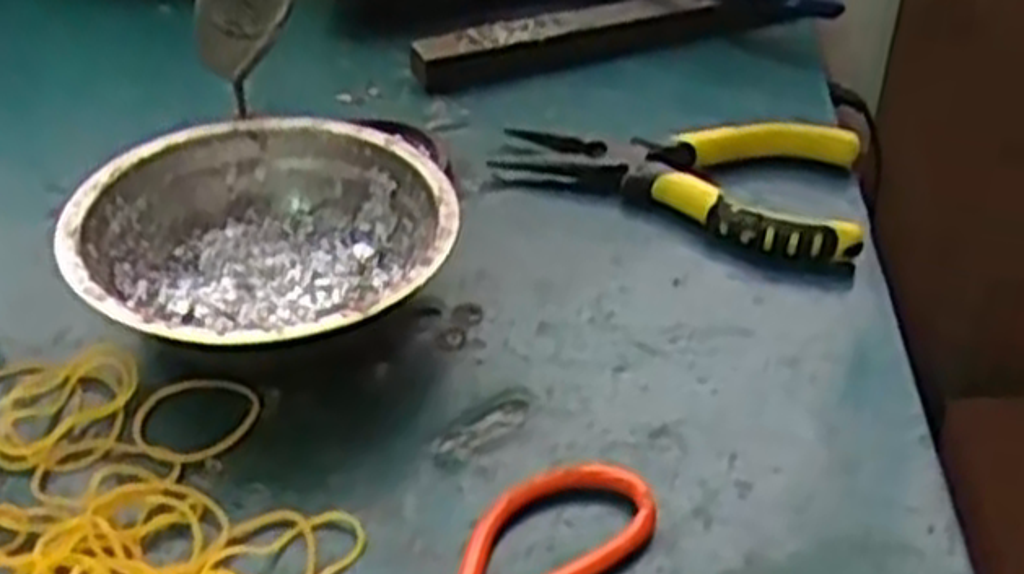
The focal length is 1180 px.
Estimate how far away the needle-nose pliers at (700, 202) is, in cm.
47.6
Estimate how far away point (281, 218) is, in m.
0.39
